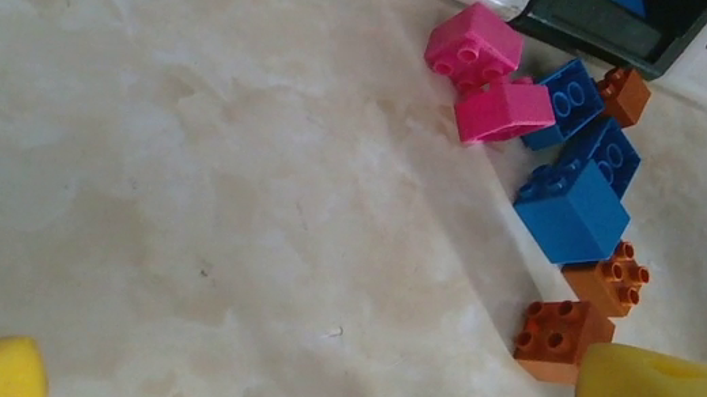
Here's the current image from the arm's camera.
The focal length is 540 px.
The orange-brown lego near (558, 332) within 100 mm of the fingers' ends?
Nope.
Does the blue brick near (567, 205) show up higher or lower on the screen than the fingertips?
Higher.
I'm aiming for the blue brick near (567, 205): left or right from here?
Right.
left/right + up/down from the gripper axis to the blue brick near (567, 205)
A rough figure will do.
119 mm right, 50 mm down.
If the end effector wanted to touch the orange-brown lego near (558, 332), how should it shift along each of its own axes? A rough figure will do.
108 mm right, 92 mm down, 109 mm forward.
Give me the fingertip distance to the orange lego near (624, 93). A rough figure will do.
About 272 mm.
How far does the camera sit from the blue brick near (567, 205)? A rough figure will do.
About 247 mm.
